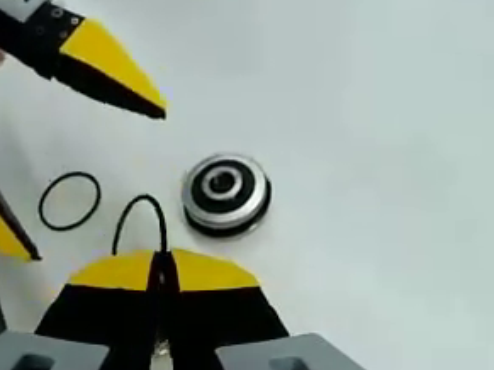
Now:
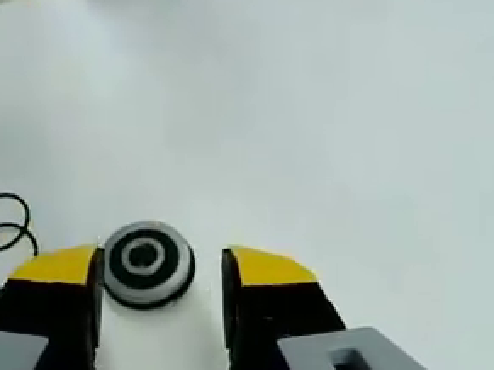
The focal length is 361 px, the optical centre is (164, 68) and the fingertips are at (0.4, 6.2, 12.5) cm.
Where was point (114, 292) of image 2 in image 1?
[197, 221]
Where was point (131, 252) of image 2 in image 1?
[211, 180]
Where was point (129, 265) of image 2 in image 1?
[210, 192]
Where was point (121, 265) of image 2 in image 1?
[202, 194]
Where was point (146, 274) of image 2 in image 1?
[227, 198]
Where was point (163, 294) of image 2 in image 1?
[245, 216]
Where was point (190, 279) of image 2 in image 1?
[268, 201]
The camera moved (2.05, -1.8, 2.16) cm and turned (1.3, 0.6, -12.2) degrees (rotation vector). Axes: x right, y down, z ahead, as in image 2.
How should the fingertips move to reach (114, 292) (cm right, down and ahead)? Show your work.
In image 1: (197, 221)
Lens distortion: too large to triangulate
Depth ≈ 13.4 cm
Right of the camera ≈ -2.2 cm
Down from the camera ≈ 9.7 cm
Offset = (right, down, depth) - fingertips = (-2.2, 9.7, 13.4) - (0.4, 6.2, 12.5) = (-2.6, 3.5, 0.9) cm
Between the fingers? no
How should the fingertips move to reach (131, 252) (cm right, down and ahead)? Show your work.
In image 1: (211, 180)
Lens distortion: too large to triangulate
Depth ≈ 14.3 cm
Right of the camera ≈ -1.5 cm
Down from the camera ≈ 8.0 cm
Offset = (right, down, depth) - fingertips = (-1.5, 8.0, 14.3) - (0.4, 6.2, 12.5) = (-1.9, 1.8, 1.8) cm
Between the fingers? no
